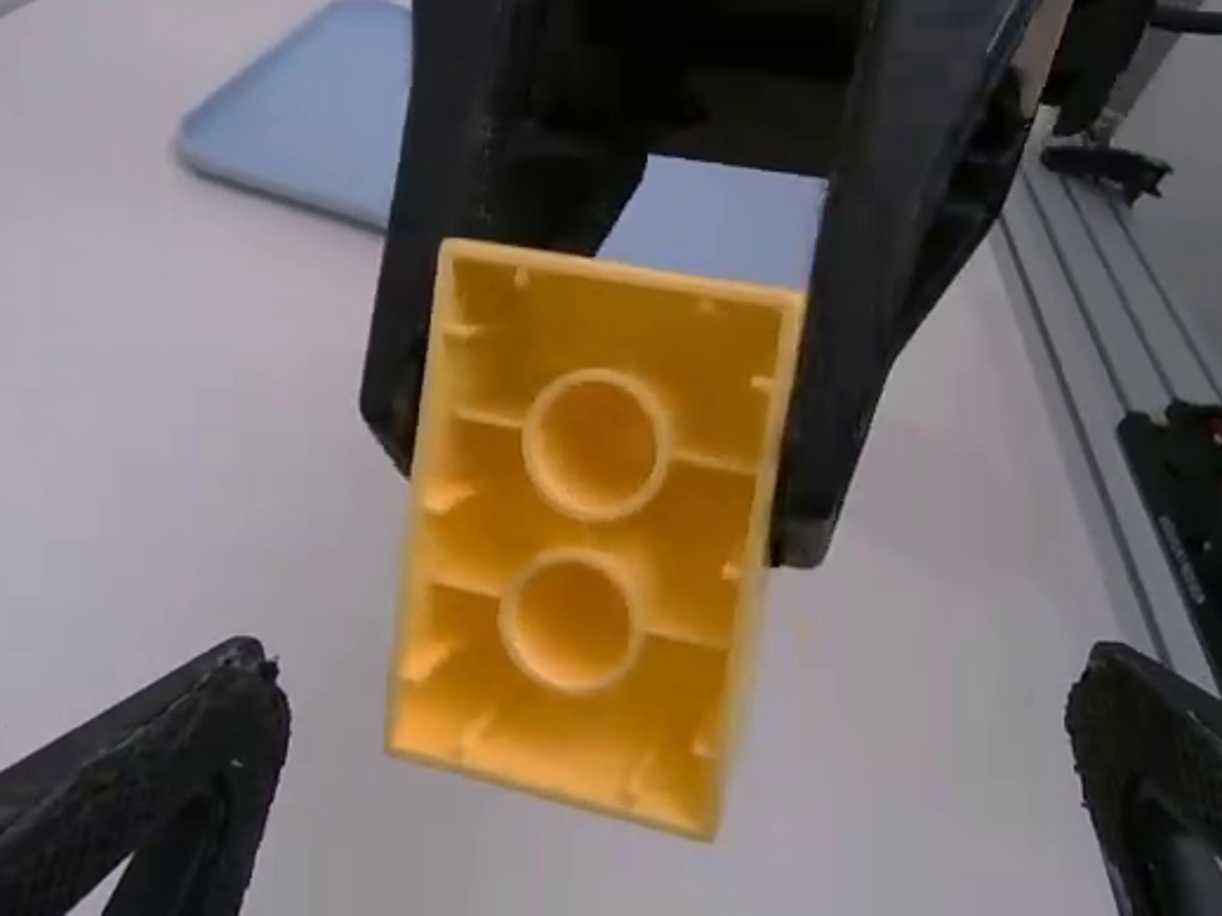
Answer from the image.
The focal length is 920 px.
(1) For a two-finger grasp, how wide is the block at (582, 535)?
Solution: 0.03 m
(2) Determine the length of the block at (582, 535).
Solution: 0.05 m
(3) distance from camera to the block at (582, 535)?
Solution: 0.08 m
